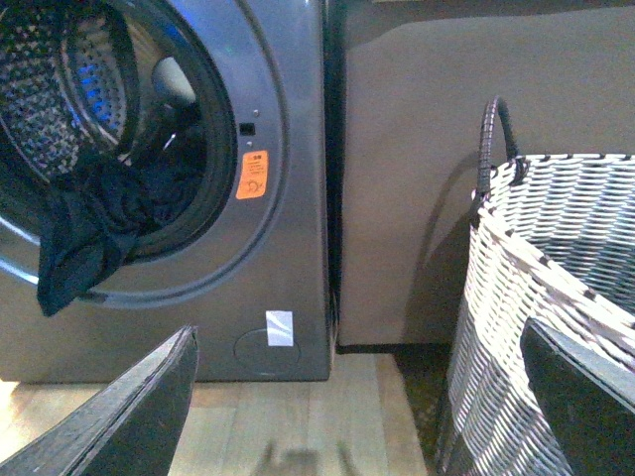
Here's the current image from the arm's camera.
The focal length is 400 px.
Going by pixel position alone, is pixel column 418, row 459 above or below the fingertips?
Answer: Below.
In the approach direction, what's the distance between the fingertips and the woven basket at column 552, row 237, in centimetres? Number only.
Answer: 30.3
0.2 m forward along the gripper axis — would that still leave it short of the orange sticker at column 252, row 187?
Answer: Yes.
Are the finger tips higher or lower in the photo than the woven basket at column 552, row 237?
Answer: Lower.
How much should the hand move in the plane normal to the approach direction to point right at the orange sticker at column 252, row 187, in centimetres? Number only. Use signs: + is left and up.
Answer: 7.7, -8.7
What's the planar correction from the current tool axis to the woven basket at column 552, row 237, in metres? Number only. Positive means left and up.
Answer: -0.249, -0.142
